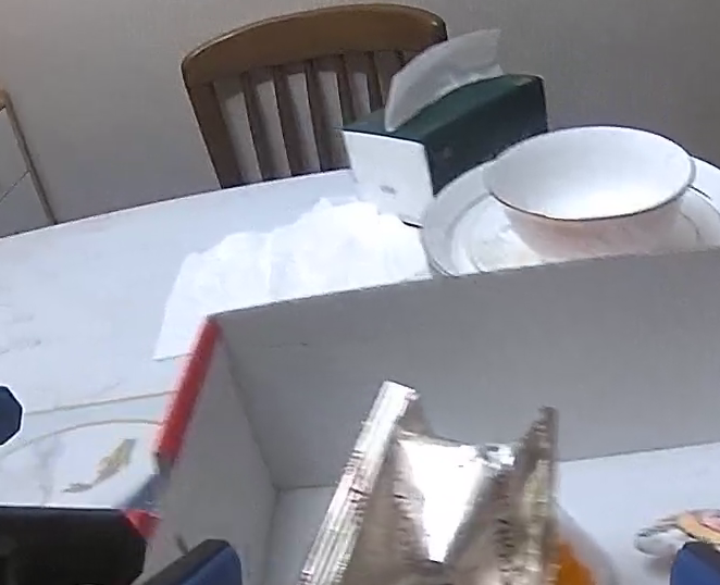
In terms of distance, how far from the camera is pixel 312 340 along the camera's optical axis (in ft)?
1.151

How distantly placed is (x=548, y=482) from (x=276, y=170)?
121.3 centimetres

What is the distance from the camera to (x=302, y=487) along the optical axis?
15.61 inches

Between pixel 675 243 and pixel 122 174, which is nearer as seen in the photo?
pixel 675 243

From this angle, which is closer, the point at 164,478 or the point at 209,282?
the point at 164,478

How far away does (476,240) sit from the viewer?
19.45 inches

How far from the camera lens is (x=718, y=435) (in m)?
0.354

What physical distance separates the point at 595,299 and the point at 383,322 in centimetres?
8.9

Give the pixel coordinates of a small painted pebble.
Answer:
[717, 531]

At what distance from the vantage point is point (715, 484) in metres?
0.338

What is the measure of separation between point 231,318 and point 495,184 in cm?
17.9

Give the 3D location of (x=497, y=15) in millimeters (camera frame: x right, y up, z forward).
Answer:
(215, 456, 1263)

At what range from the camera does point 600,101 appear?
1.323m

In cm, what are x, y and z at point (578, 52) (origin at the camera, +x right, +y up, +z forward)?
(35.4, 40.6, 128.2)

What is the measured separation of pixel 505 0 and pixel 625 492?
107.2 cm

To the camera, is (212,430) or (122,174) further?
(122,174)

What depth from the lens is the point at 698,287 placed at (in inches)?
12.48

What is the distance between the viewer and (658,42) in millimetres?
1259
